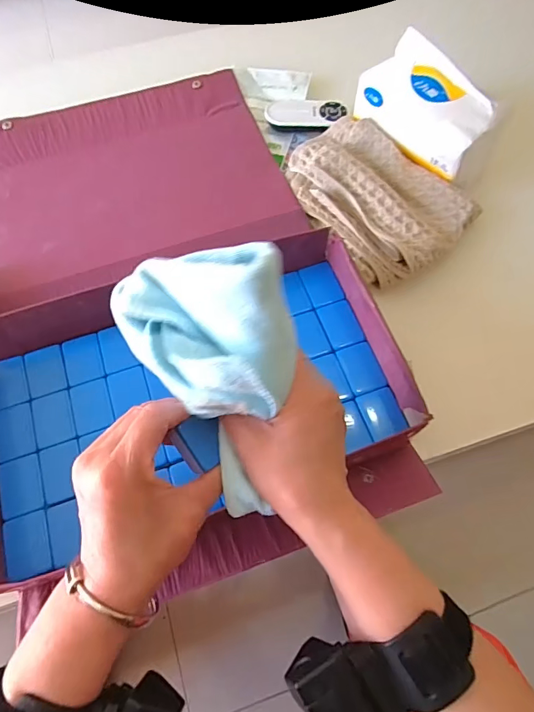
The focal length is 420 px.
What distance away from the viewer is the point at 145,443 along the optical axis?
233 mm

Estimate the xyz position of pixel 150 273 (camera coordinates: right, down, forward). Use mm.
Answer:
(-70, -49, 252)

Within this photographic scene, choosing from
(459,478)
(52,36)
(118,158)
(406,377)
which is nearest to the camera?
(406,377)

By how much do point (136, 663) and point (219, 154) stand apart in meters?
0.755

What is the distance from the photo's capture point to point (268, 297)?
0.726 ft

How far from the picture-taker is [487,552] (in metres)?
1.070

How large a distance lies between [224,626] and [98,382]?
512mm

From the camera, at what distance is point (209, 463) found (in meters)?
0.267

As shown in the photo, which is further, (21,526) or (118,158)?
(118,158)

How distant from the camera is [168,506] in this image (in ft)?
0.792

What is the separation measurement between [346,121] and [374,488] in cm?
44.8

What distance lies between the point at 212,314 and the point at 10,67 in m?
1.897

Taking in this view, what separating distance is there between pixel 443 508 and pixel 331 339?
3.120 ft

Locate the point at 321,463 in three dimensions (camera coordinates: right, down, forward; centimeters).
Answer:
(3.1, 6.2, 24.2)

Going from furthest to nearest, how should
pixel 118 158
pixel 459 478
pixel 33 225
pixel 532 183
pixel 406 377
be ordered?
pixel 459 478
pixel 532 183
pixel 118 158
pixel 33 225
pixel 406 377

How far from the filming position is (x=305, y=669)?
22.2 cm

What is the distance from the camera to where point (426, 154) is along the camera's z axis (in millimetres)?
499

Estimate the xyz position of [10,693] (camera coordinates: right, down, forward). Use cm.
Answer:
(-13.1, 17.3, 21.4)

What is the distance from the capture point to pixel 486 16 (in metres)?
0.992

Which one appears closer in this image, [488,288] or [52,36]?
[488,288]

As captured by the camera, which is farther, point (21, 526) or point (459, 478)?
point (459, 478)

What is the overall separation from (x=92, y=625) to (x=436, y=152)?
0.548 meters

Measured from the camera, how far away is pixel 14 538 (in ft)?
1.156
